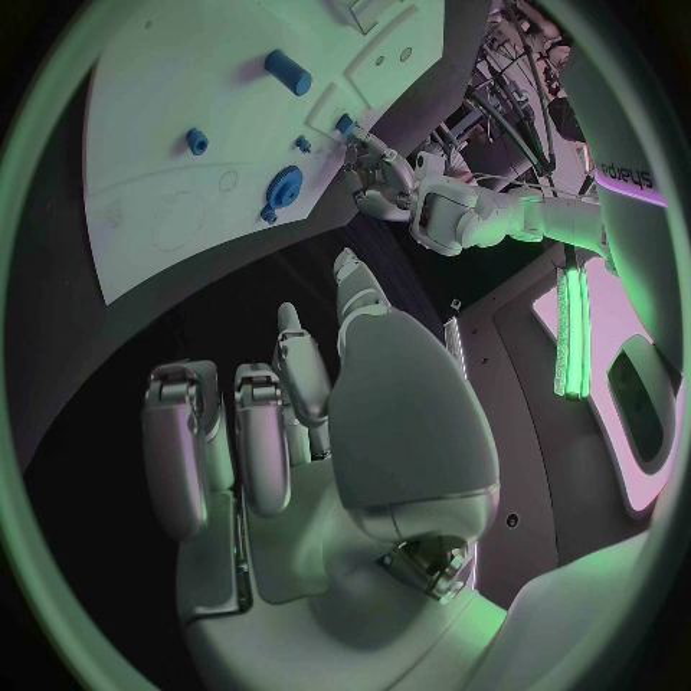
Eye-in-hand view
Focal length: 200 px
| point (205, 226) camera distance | 0.18 m. |
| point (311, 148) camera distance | 0.22 m. |
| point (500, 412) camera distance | 1.20 m. |
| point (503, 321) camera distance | 1.75 m. |
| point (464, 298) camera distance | 2.47 m. |
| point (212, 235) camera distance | 0.20 m. |
